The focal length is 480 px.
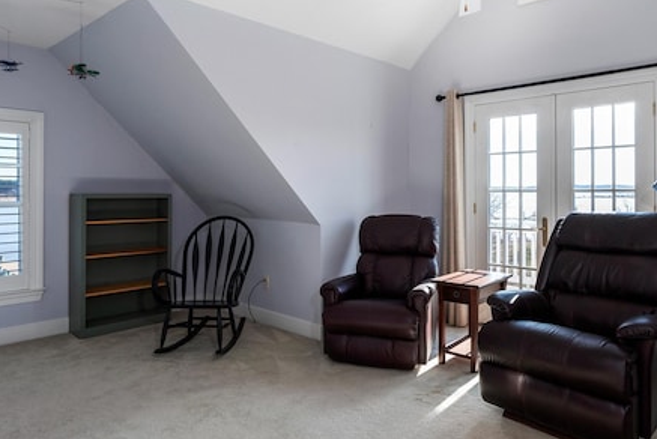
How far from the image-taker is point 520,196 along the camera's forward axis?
160 inches

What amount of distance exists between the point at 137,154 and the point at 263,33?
223 cm

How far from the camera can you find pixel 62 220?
4.69m

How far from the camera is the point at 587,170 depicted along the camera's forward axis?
3.64 metres

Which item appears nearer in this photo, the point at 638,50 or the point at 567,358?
the point at 567,358

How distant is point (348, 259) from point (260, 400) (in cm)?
170

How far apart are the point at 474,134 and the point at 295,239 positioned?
1954 mm

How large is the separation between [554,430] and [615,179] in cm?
203

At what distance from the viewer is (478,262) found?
4.40 metres

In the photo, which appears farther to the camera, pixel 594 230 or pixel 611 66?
pixel 611 66

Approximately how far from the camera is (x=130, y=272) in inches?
202

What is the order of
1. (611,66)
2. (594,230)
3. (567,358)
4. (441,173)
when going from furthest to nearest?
(441,173), (611,66), (594,230), (567,358)

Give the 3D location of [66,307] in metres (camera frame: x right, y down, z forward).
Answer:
(-2.39, 0.79, 4.78)

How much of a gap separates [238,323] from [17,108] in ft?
8.93

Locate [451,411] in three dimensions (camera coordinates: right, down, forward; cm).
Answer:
(74, 112, 283)

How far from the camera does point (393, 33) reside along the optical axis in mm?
4276

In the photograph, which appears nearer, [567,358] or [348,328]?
[567,358]

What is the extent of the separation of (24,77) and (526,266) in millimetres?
4691

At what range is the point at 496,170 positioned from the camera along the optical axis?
13.9ft

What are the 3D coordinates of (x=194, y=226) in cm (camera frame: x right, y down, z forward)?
(-147, 6, 555)

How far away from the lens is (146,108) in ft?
14.2

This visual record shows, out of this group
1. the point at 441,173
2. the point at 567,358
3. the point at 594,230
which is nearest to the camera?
the point at 567,358

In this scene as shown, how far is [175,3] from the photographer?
321 cm
